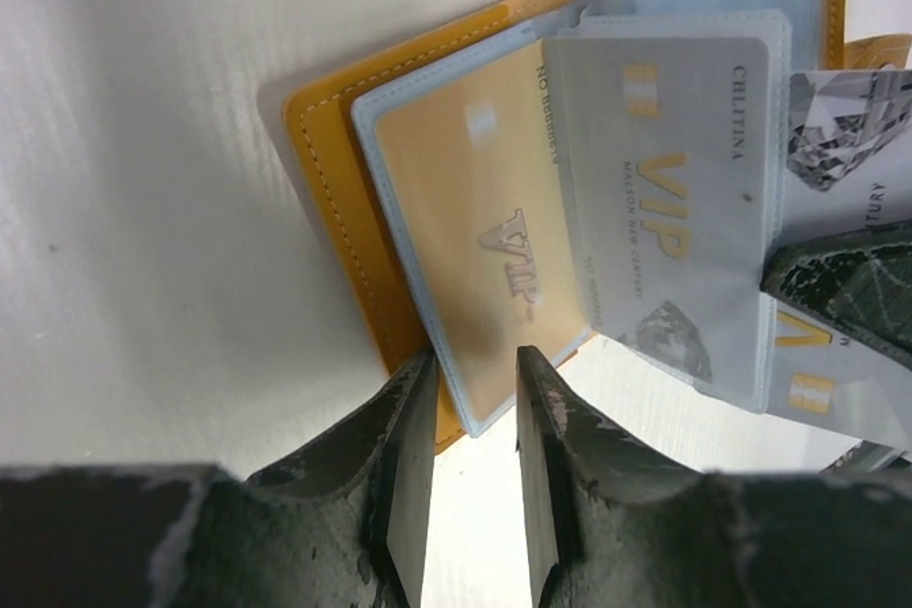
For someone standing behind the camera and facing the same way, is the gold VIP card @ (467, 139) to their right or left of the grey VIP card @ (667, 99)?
Left.
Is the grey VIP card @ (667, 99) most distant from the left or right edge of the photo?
Left.
